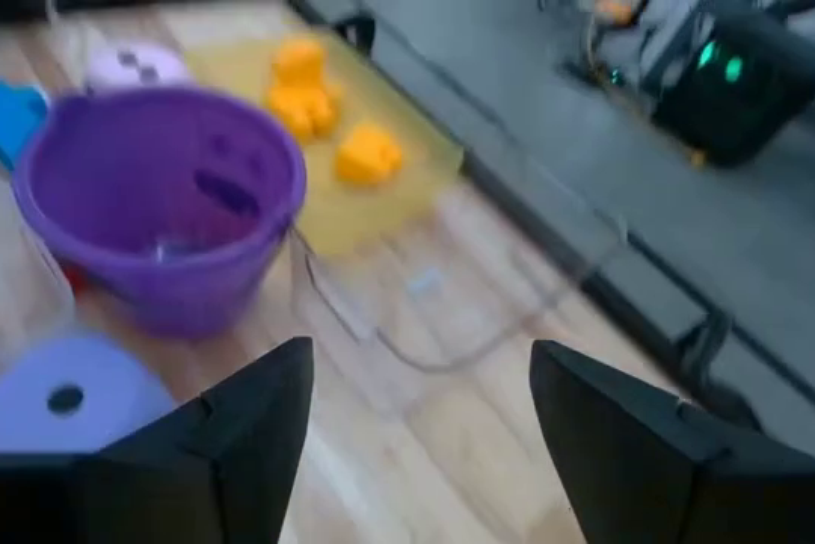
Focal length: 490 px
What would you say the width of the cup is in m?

0.165

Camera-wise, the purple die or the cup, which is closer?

purple die

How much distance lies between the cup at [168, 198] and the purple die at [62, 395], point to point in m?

0.187

